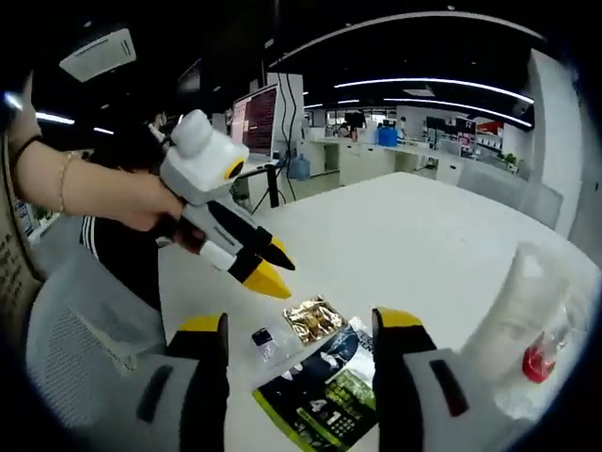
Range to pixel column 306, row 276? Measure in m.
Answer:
0.320 m.
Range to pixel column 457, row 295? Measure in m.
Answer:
0.228 m.
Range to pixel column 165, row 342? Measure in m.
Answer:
0.205 m.
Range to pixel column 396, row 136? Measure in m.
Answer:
2.343 m.
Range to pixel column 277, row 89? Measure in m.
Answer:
0.460 m.
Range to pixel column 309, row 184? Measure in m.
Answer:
3.311 m.
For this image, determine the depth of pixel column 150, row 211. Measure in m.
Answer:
0.157 m.
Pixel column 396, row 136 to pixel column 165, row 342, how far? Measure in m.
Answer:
3.012 m.
